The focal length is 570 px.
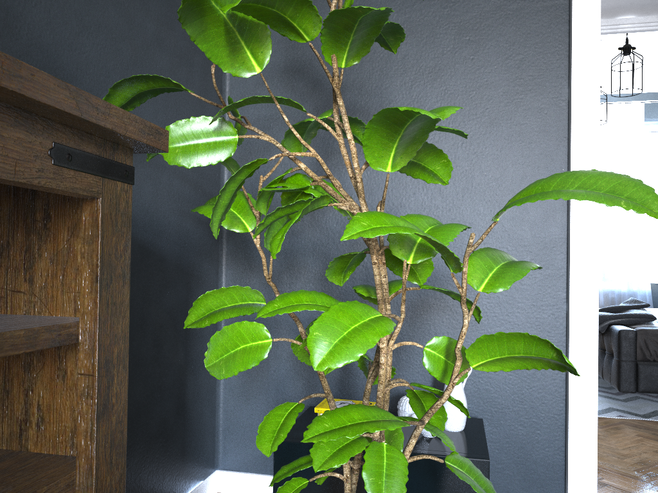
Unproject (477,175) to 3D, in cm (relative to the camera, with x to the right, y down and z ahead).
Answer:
(57, -31, 217)

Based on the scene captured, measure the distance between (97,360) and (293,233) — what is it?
4.86 feet

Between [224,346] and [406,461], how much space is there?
43 cm

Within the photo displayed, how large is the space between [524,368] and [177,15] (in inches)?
65.6

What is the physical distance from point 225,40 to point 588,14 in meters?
1.57

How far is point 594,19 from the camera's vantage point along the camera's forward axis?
2.06m

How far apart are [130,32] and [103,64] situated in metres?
0.19

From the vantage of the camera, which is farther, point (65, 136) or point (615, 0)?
point (615, 0)

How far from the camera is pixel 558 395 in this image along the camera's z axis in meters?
2.09

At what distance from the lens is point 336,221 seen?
7.51 ft

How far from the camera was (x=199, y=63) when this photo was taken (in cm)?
217

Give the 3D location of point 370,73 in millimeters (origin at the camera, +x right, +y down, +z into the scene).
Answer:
(165, -726, 2270)

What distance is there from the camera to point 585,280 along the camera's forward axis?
2.05 meters

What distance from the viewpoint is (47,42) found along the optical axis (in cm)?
137

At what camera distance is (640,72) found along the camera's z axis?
5.92 m

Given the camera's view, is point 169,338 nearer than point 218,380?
Yes

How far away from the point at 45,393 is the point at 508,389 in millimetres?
1661

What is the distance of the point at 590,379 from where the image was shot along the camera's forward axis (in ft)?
6.68

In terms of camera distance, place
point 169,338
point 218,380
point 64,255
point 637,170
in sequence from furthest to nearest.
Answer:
point 637,170 > point 218,380 > point 169,338 > point 64,255

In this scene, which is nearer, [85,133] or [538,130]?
[85,133]

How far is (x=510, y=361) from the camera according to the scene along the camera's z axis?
105cm

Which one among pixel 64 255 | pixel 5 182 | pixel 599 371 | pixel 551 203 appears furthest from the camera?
pixel 599 371

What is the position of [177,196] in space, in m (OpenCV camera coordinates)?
(-0.53, -0.21, 2.01)
